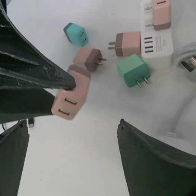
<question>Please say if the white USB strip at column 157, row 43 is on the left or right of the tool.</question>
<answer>For the white USB strip at column 157, row 43, it's right.</answer>
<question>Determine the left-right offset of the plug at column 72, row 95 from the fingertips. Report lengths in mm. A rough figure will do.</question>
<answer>1mm to the left to line up with the plug at column 72, row 95.</answer>
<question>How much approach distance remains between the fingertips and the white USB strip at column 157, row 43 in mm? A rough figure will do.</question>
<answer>Roughly 188mm.</answer>
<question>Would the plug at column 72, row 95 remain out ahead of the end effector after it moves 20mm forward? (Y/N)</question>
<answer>Y</answer>
